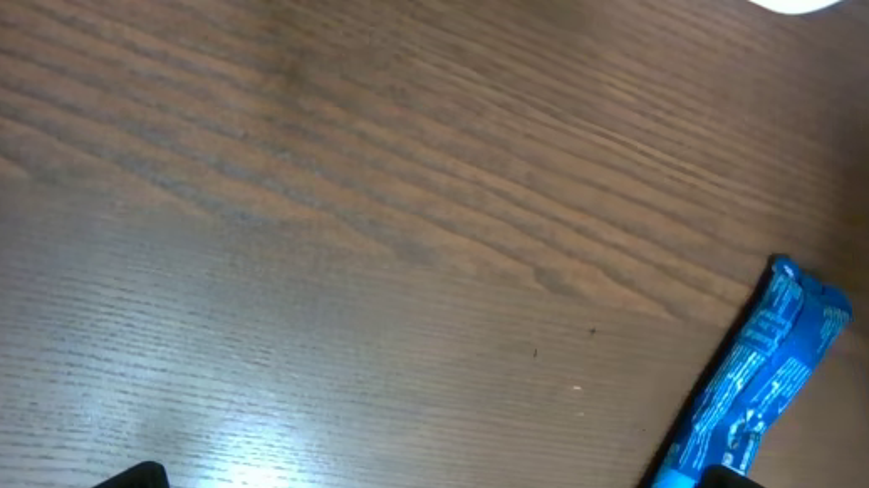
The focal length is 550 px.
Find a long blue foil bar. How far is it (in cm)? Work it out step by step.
Location: (801, 312)
Opposite edges: (702, 391), (768, 429)
Apparent span = √((768 − 702)² + (429 − 391)²) = 76 px
Physical span ≈ 5.1 cm
Depth = focal length × physical span ÷ apparent span = 550 × 5.1 ÷ 76 = 36.9 cm
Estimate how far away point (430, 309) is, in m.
0.29
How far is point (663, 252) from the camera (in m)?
0.32
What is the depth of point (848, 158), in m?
0.34
